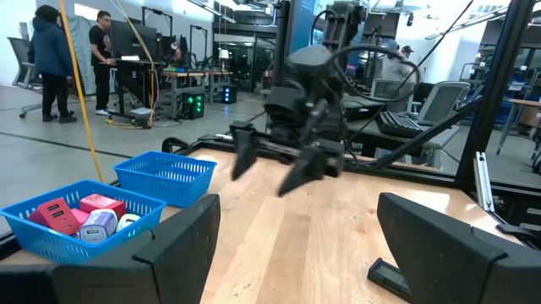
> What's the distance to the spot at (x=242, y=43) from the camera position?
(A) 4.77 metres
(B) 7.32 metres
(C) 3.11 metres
A
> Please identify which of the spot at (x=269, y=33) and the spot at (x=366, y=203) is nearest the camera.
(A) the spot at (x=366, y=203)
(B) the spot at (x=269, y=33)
A
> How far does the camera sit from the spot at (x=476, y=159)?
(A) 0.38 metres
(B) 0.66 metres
B
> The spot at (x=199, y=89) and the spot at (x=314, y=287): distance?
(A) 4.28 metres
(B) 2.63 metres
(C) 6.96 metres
A
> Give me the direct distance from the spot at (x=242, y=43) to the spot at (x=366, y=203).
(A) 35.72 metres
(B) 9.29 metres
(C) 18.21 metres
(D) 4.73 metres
D
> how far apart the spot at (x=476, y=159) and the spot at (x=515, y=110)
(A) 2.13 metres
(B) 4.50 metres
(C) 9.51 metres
B
